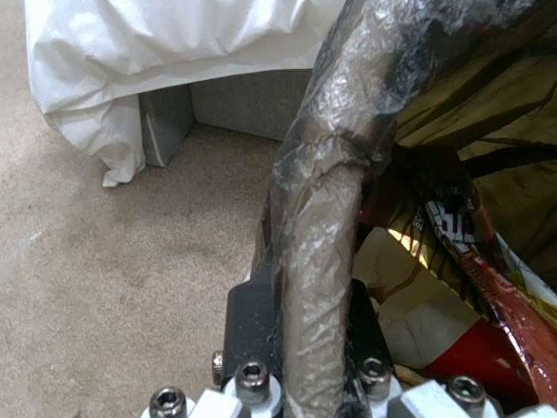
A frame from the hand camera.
In camera coordinates, pixel (x=74, y=116) has a depth of 23 inches.
In camera coordinates, pixel (x=231, y=230) has a depth of 25 inches.
In camera coordinates, pixel (x=224, y=239) has a depth of 25 inches.
In camera coordinates, pixel (x=166, y=136) has a depth of 28 inches.
In camera coordinates, pixel (x=290, y=14) has a depth of 19 inches.
